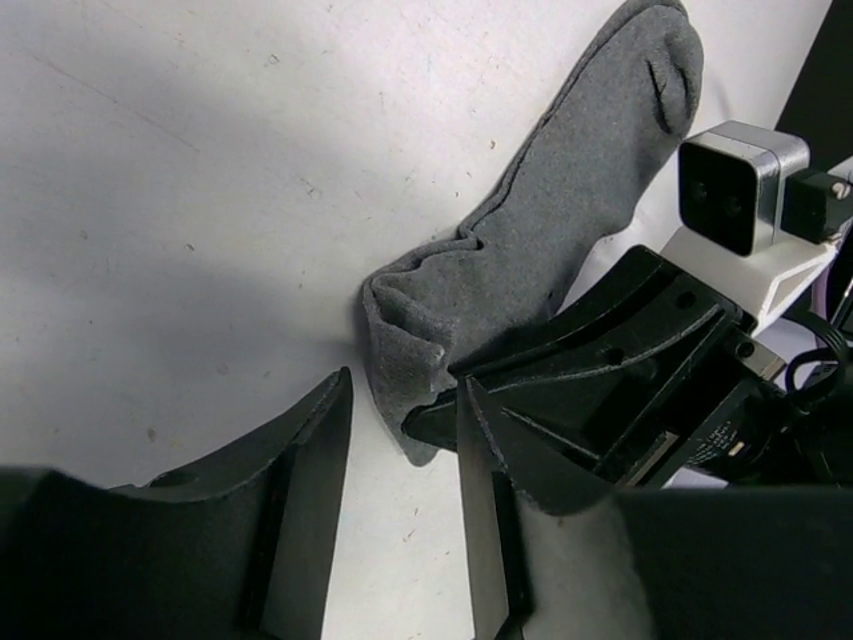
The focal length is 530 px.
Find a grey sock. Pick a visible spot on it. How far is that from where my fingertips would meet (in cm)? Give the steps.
Where the fingertips would meet: pixel (401, 386), depth: about 14.9 cm
Grey sock: pixel (593, 190), depth: about 22.3 cm
Ahead = object depth - fingertip depth = 22.3 - 14.9 = 7.4 cm
Right of the fingertips: about 7.9 cm
Down from the fingertips: about -7.5 cm
Straight-line distance = sqrt(ahead^2 + right^2 + down^2) = sqrt(7.4^2 + 7.9^2 + (-7.5)^2) = 13.2 cm
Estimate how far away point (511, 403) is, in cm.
20.3
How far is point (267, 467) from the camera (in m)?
0.08
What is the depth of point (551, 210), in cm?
21.2
